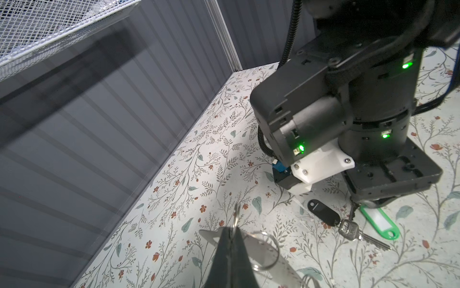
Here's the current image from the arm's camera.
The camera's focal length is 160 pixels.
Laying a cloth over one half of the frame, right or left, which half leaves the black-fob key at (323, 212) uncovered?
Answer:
Left.
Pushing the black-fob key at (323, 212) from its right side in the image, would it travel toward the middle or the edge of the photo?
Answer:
The middle.
